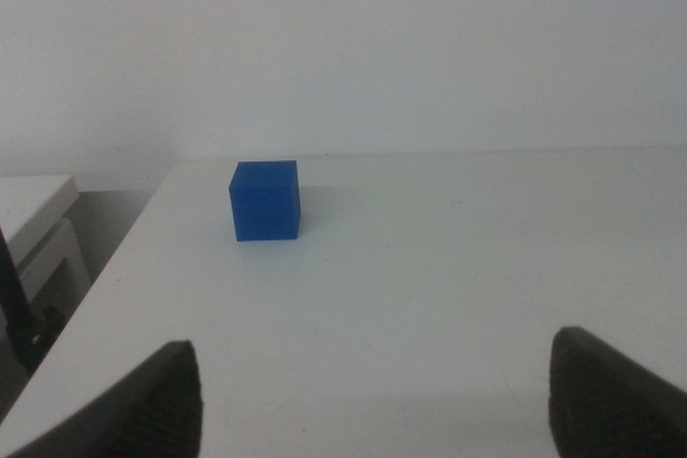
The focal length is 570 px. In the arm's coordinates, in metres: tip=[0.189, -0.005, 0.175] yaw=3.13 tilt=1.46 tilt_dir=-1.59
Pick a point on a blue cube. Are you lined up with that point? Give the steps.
Blue cube: pixel (267, 200)
Going straight down, the gripper lands: below the picture
Offset right in the picture ≈ -0.081 m
Offset up in the picture ≈ 0.338 m
Picture right, in the arm's axes = (cos(yaw), sin(yaw)) = (cos(3.13), sin(3.13)) = (-1.000, 0.012)
Picture up, in the arm's axes = (-sin(yaw), cos(yaw)) = (-0.012, -1.000)
Move = offset right × picture right + offset up × picture up = -0.081 × (-1.000, 0.012) + 0.338 × (-0.012, -1.000) = (0.077, -0.339) m
New position = tip + move = (0.189, -0.005) + (0.077, -0.339) = (0.266, -0.344) m
Length of the move = √(0.077² + (-0.339)²) = 0.348 m
Lined up (within 0.02 m)? 0.348 ≥ 0.02, so no
